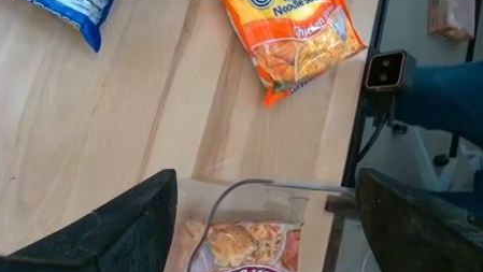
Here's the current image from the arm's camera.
how far sideways is the packet near (288, 12) from the tool tip
Measure in millimeters. A rough figure will do. right 37
depth of the packet near (288, 12)
Measure in millimeters. A rough figure will do. Leave out the unit. 325
